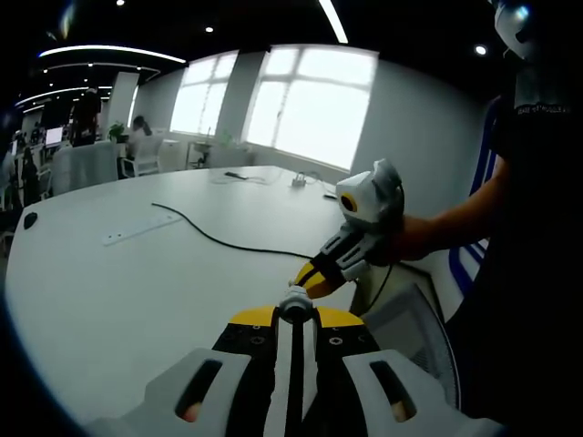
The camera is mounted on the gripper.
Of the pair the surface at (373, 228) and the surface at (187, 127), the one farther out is the surface at (187, 127).
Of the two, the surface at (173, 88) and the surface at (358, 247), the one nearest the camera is the surface at (358, 247).
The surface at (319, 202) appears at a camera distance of one hundred twenty-two centimetres.
